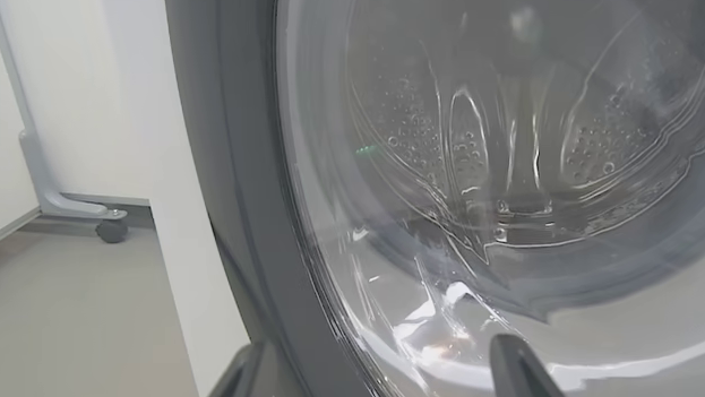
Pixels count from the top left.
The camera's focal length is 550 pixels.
From the lens, pixel [160, 58] is about 40.0 centimeters away.
Pixel [137, 1] has a depth from the camera of 38.6 centimeters.
From pixel [160, 58] to pixel [86, 104] it is 84.9 centimeters.
Seen from the camera, pixel [129, 335] lies at a depth of 89.7 centimeters.
The range from the camera to pixel [74, 240] is 121.4 centimeters.
